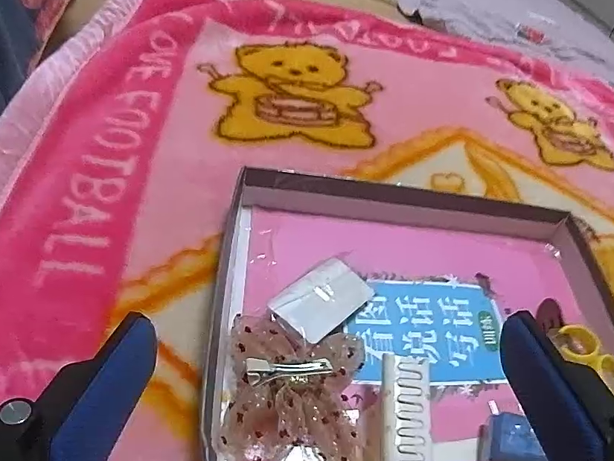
Which object has less sideways clearance from the picture's left border, the spotted bow clip at pixel (297, 398) or the white comb clip at pixel (405, 420)?
the spotted bow clip
To line the white comb clip at pixel (405, 420) up horizontally with the spotted bow clip at pixel (297, 398) in the image, which way should it slide, right or left?
left
In a left-right mirrored copy of this photo, which side shows the small blue box at pixel (509, 442), right or left?
left
If this photo were cropped to just its right half, would most of the small blue box at pixel (509, 442) survive the crop?
yes
To push the shallow box at pixel (572, 224) off the farther of the photo's left and right edges, which side of it do I poke, left or right?
right
Which of the white card at pixel (323, 301) or the white comb clip at pixel (405, 420) sits with a smaller gap to the image's lower border?
the white comb clip
